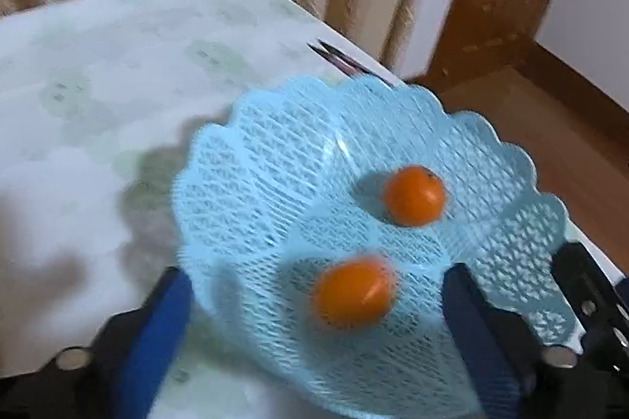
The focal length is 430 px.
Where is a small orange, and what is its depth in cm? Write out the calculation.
Position in the image: (413, 194)
Edges: (383, 192), (447, 201)
Size in pixels = sqrt((447 - 383)**2 + (201 - 192)**2) = 65 px
Real size ~ 3.9 cm
Distance from the camera = focal length * real size / size in pixels = 430 * 3.9 / 65 = 25.8 cm
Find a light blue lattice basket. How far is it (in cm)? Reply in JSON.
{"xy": [251, 145], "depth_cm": 24.3}
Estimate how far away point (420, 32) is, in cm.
138.6
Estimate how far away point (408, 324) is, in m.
0.211
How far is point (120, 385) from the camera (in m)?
0.067
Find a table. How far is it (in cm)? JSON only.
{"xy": [6, 131], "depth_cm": 25.6}
